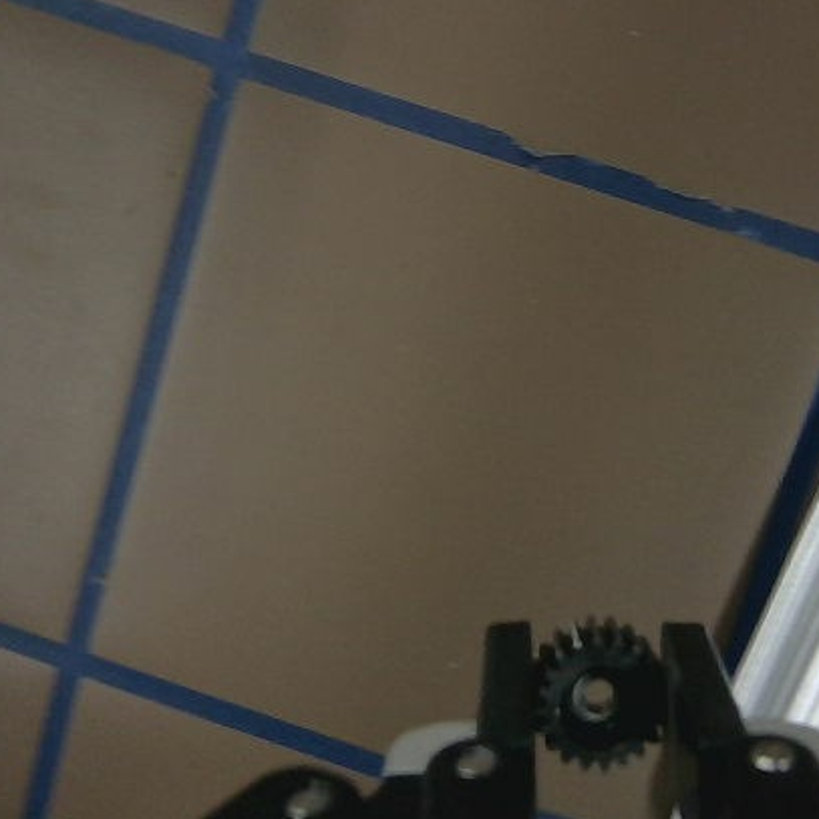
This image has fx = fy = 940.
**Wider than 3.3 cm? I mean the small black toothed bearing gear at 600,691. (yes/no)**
no

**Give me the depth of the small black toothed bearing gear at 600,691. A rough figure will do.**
14 cm

